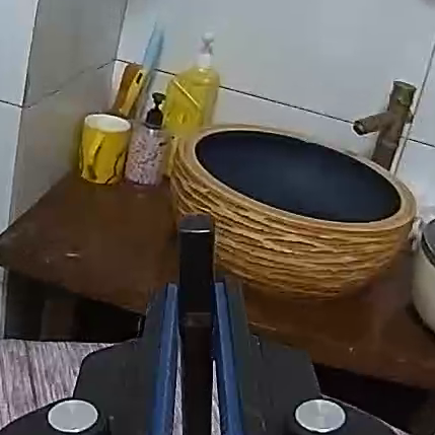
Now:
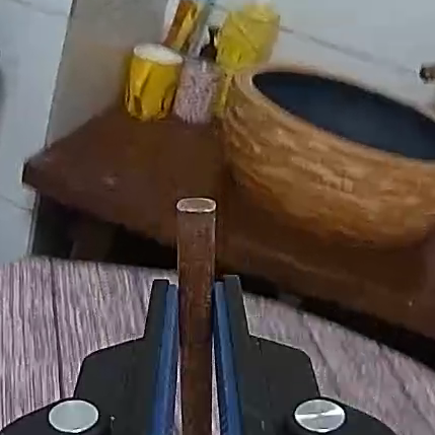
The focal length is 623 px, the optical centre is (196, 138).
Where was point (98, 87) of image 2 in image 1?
[54, 162]
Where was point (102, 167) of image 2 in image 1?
[64, 241]
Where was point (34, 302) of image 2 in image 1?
[15, 384]
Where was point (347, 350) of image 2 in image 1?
hidden
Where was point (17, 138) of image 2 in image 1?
out of view
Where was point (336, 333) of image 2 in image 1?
hidden
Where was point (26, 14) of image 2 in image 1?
out of view
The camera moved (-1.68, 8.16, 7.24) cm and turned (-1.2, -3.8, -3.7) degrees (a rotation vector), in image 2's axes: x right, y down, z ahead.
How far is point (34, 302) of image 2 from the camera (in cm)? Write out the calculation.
In image 1: (15, 384)
Lens distortion: too large to triangulate
Depth ≈ 53.3 cm
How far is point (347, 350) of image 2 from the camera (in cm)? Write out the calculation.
In image 1: hidden, so can't triangulate
Depth ≈ 58.4 cm
